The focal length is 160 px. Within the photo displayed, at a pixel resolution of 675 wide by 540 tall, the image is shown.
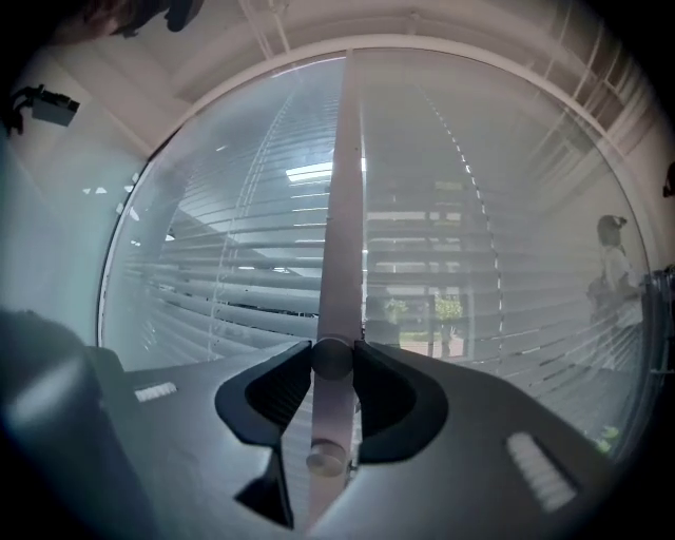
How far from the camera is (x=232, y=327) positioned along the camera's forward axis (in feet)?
0.567

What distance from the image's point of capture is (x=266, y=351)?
0.079m

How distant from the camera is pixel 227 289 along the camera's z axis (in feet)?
0.623

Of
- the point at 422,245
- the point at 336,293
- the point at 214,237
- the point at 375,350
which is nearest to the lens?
the point at 375,350

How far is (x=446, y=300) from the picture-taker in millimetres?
142

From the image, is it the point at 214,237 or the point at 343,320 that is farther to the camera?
the point at 214,237

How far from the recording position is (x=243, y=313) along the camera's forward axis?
175 mm

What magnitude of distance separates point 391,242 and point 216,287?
236 mm

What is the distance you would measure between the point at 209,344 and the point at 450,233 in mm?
336

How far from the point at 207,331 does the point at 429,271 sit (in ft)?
0.955

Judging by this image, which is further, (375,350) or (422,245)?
(422,245)

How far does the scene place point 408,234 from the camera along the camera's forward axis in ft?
0.542

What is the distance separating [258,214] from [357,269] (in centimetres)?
17.2

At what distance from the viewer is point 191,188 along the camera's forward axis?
11.35 inches

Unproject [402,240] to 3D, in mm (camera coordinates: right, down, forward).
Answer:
(74, -24, 165)

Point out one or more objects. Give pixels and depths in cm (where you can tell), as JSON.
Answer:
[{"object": "silver-grey post", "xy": [343, 212], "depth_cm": 12.8}, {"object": "dull silver knob", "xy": [326, 459]}]

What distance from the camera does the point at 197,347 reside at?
177 millimetres

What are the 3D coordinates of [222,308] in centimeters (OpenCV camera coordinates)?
(-14.8, 6.0, 18.3)
